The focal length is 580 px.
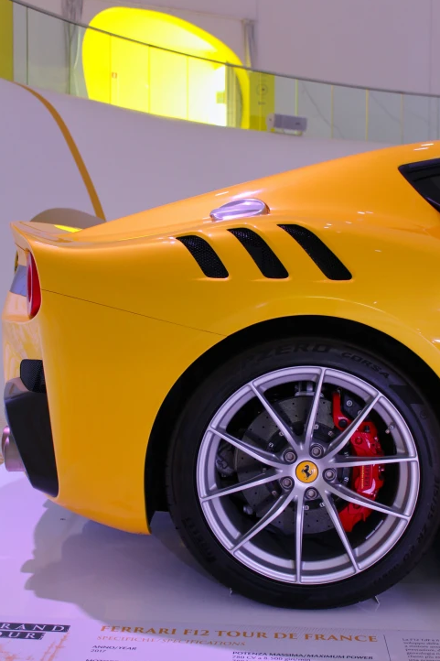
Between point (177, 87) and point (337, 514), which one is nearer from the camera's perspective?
point (337, 514)

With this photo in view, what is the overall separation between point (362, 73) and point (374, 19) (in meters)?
0.97

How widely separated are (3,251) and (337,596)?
3903mm

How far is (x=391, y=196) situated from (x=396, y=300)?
406 mm

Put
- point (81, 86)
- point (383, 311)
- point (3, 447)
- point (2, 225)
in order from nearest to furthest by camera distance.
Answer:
point (383, 311) < point (3, 447) < point (2, 225) < point (81, 86)

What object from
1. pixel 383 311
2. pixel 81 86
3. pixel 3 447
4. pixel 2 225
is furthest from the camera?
pixel 81 86

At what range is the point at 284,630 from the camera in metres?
1.40

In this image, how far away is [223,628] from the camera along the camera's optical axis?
141 centimetres

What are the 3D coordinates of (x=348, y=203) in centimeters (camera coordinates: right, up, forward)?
(36, 36, 165)

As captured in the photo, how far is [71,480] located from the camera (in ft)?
4.80

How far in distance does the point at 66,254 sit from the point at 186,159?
480 cm

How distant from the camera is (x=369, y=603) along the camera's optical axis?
4.98ft

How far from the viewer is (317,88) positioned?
779cm

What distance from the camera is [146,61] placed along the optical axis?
6861 millimetres

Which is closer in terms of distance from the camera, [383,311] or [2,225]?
[383,311]

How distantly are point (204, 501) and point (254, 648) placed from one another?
0.35m

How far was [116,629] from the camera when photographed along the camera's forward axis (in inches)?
55.6

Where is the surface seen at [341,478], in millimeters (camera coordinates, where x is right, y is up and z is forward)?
(316, -384, 1512)

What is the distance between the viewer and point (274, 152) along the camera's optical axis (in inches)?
259

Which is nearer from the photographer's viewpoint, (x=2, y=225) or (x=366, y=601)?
(x=366, y=601)

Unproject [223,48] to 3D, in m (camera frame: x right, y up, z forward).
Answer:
(0.07, 5.15, 10.68)

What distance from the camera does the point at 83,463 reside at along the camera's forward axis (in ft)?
4.76

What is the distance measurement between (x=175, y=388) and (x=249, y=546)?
0.44m
